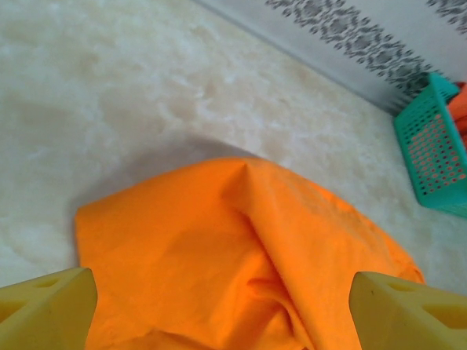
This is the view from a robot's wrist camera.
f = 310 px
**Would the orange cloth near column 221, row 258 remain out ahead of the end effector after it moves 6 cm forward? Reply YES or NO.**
YES.

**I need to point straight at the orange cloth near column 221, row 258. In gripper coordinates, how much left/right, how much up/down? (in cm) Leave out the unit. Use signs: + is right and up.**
-0.1, -11.0

